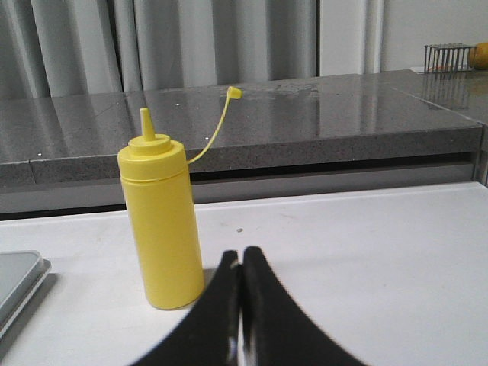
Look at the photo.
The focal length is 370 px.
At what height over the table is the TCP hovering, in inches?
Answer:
7.6 in.
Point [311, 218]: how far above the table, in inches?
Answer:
0.0 in.
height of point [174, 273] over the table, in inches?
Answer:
1.7 in.
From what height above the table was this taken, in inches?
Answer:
10.5 in.
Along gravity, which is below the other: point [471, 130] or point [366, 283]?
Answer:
Point [366, 283].
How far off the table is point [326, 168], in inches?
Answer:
1.4 in.
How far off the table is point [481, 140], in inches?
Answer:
2.8 in.
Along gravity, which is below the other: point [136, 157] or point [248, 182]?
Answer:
Point [248, 182].
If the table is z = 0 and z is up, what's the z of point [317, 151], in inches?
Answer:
3.0 in.
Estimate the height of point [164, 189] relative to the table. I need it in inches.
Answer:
5.3 in.
